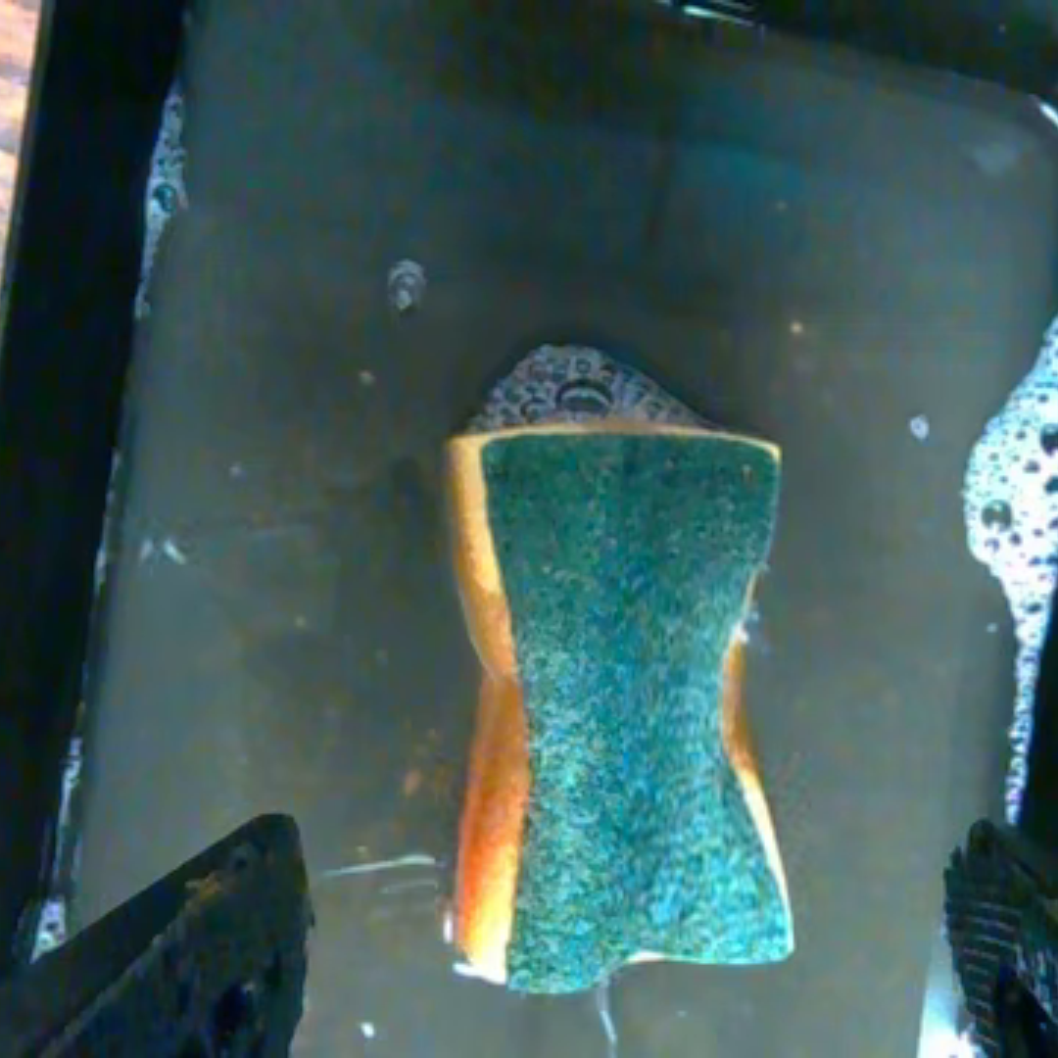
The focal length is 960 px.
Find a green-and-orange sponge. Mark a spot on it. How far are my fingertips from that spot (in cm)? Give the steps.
Where the fingertips would meet: at (622, 868), depth ≈ 9.5 cm
Green-and-orange sponge: at (630, 706), depth ≈ 15.1 cm
Forward = object depth − fingertip depth = 15.1 − 9.5 = 5.6 cm
Right of the fingertips ≈ 0.1 cm
Down from the fingertips ≈ -0.6 cm
Distance = √(forward² + right² + down²) = √(5.6² + 0.1² + (-0.6)²) = 5.6 cm
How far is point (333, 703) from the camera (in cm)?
16.9
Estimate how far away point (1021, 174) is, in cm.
19.5
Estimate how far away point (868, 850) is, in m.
0.190
